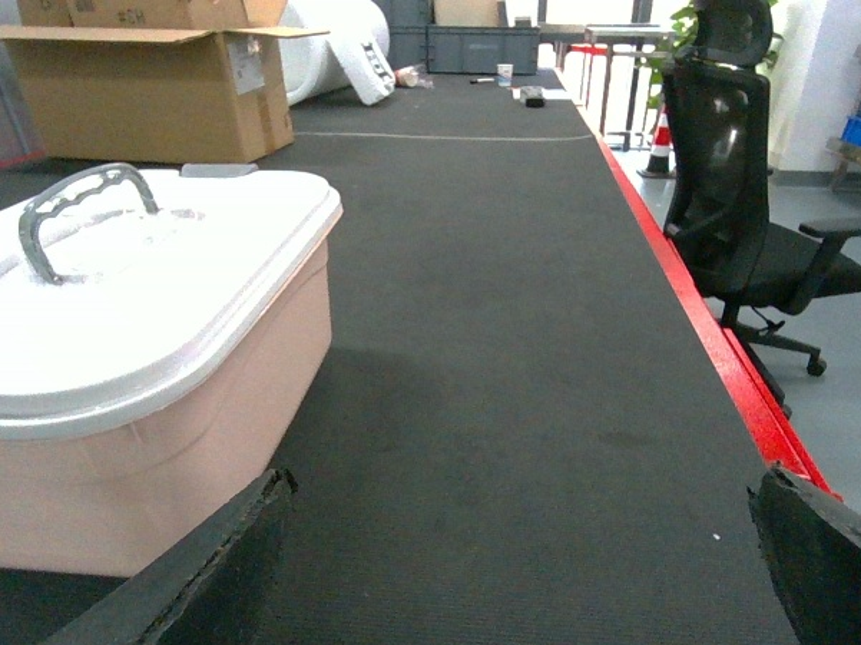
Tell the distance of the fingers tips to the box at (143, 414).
roughly 20.3cm
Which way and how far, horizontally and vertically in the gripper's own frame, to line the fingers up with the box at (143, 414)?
14.8cm to the left, then 7.3cm down
